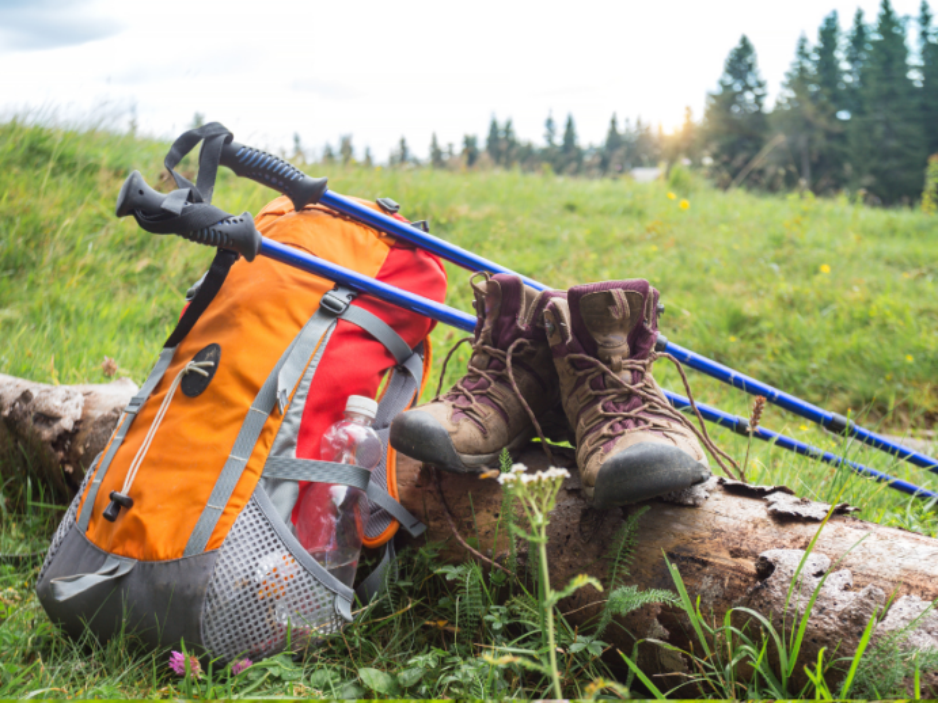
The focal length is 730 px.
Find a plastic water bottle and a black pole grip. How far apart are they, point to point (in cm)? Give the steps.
Plastic water bottle: at (340, 502), depth ~ 72.2 cm
Black pole grip: at (188, 217), depth ~ 70.5 cm
Difference across the image ~ 31.2 cm
Depth difference = 72.2 - 70.5 = 1.7 cm
Distance = sqrt(difference across the image**2 + depth difference**2) = sqrt(31.2**2 + 1.7**2) = 31.2 cm
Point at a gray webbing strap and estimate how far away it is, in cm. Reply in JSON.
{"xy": [254, 433], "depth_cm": 68.8}
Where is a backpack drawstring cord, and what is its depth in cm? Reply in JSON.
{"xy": [159, 420], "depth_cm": 71.4}
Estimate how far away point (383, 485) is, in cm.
75.0
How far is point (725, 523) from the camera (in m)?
0.619
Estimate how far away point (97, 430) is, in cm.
89.4
